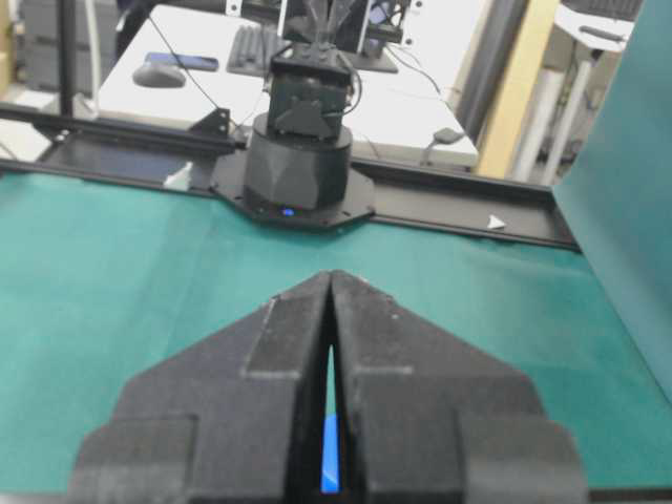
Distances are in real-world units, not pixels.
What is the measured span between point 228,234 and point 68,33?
1.323 ft

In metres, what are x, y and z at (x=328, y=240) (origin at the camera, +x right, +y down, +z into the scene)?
(-0.004, -0.023, 0.747)

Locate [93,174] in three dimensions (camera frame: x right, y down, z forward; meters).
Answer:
(-0.279, -0.102, 0.802)

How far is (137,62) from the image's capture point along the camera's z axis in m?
1.333

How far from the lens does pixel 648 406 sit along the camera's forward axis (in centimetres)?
56.2

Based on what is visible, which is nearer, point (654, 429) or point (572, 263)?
point (654, 429)

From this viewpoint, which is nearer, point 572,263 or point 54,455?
point 54,455

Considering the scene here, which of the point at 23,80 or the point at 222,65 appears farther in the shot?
the point at 23,80

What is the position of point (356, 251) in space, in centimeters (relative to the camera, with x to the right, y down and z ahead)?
(2.7, -1.1, 73.7)

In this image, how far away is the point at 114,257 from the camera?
67.4cm

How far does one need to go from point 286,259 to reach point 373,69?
0.904m

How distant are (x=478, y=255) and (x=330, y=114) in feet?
0.746

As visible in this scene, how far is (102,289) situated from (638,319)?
0.496m

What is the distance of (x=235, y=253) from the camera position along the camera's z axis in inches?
27.37

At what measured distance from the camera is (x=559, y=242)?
800 mm

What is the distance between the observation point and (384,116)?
123.3 cm

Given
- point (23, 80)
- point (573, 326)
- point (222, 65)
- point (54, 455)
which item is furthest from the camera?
point (23, 80)

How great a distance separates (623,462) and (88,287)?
47.3cm

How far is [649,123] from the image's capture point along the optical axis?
0.634 meters

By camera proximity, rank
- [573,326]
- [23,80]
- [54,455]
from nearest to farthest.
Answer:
[54,455], [573,326], [23,80]

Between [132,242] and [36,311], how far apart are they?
0.141 metres

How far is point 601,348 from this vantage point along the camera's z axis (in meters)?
0.626

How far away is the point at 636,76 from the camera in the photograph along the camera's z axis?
2.149 ft
